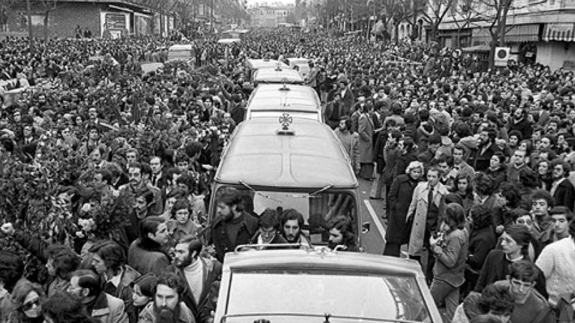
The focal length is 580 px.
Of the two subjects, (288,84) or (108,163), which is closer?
(108,163)

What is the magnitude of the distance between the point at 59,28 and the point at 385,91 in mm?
53120

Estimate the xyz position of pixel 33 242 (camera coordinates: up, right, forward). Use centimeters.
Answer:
(-71, -222, 500)

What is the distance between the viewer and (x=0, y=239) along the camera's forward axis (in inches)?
195

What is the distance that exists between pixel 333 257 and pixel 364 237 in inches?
226

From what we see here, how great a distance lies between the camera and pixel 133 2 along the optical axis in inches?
2665

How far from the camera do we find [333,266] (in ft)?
12.4

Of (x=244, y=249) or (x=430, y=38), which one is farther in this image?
(x=430, y=38)

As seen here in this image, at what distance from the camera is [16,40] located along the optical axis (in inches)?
1719

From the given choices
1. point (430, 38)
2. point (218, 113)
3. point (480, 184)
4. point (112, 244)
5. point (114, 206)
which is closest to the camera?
point (112, 244)

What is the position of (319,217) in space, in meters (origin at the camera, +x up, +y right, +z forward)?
(-0.56, 0.32, 5.83)

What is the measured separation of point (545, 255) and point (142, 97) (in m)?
11.1

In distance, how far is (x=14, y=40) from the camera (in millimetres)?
44227

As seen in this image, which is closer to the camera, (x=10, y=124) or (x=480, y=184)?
(x=480, y=184)

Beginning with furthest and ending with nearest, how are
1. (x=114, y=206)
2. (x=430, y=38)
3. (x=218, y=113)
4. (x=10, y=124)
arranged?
1. (x=430, y=38)
2. (x=218, y=113)
3. (x=10, y=124)
4. (x=114, y=206)

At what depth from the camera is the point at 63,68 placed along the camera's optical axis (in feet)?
76.9

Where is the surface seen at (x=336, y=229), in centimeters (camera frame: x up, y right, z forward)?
(-60, 44, 522)

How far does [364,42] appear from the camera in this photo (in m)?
51.6

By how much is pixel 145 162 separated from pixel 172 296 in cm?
475

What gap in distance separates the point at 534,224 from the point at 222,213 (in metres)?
3.19

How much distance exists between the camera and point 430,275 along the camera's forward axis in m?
7.19

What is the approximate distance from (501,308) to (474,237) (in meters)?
2.19

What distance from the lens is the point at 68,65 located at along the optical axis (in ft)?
81.3
